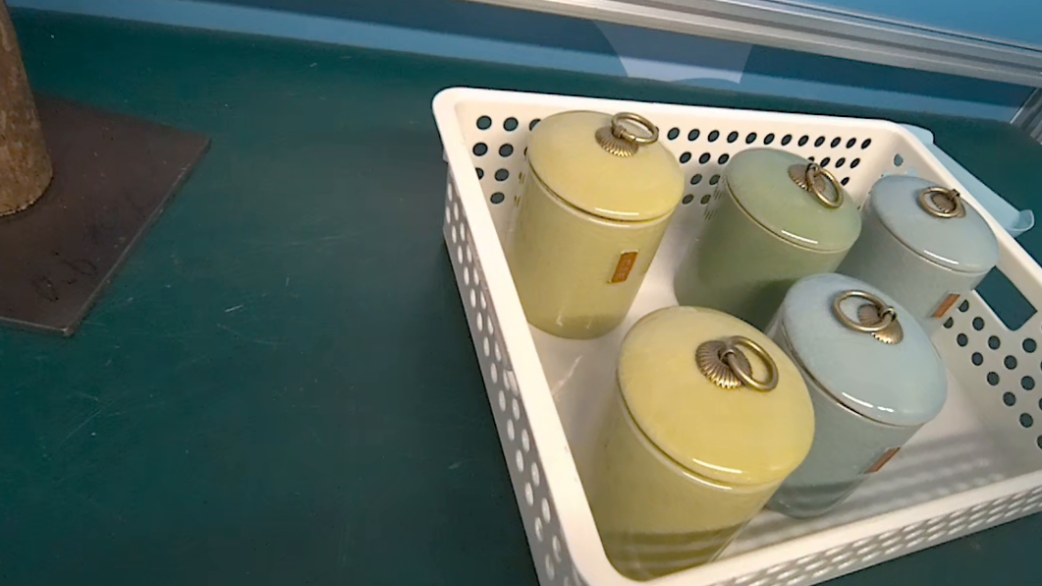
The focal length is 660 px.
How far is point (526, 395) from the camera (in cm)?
22.0
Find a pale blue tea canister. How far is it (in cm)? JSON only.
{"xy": [862, 349], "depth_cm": 27.0}
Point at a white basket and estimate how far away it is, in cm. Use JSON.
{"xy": [541, 389], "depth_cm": 22.4}
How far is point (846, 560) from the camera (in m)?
0.277
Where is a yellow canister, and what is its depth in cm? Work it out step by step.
Position in the image: (711, 410)
Edges: (605, 424), (786, 475)
Apparent size = sqrt((786 - 605)^2 + (475 - 424)^2) = 188 px
True size ≈ 6.5 cm
Distance = focal length * true size / apparent size = 660 * 6.5 / 188 = 22.8 cm
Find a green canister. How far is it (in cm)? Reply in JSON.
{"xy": [784, 217], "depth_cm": 33.0}
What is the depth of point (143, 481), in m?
0.248
